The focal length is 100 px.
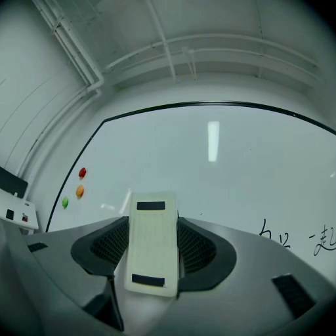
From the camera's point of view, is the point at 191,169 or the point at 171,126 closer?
the point at 191,169

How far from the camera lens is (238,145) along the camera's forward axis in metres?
0.14

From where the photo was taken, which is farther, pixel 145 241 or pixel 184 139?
pixel 184 139

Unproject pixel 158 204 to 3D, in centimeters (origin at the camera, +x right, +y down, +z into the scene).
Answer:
(-1.0, 3.8, 10.0)

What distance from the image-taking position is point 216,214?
0.11 metres

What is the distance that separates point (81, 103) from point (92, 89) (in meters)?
0.30

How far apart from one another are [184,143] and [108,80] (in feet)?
8.10

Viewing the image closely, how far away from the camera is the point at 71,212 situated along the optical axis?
0.560 feet

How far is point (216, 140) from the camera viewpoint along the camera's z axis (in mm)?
156

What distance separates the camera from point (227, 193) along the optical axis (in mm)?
115

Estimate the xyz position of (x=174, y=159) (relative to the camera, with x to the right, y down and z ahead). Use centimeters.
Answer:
(1.1, -1.4, 16.1)

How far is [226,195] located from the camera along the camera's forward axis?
4.50 inches

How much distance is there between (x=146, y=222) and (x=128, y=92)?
206.3cm

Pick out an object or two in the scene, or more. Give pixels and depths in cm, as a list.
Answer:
- white rectangular eraser (153, 243): 7.9 cm
- whiteboard (223, 171): 13.0 cm

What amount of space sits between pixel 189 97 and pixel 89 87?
61.64 inches

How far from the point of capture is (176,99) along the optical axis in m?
0.91

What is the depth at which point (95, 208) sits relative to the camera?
15.7 centimetres
